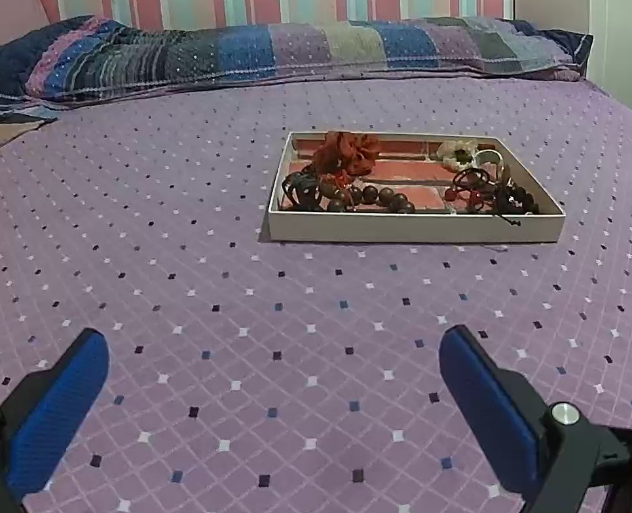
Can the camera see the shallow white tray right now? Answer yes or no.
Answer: Yes.
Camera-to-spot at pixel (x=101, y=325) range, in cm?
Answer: 30.8
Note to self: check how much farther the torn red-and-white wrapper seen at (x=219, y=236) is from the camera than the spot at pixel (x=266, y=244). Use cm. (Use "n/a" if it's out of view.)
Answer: n/a
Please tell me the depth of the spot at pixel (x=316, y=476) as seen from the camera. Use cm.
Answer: 21.1
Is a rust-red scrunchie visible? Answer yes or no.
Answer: Yes.
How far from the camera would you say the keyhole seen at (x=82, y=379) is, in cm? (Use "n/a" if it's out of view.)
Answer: n/a
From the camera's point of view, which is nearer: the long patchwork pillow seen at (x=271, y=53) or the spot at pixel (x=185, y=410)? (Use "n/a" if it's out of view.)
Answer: spot at pixel (x=185, y=410)
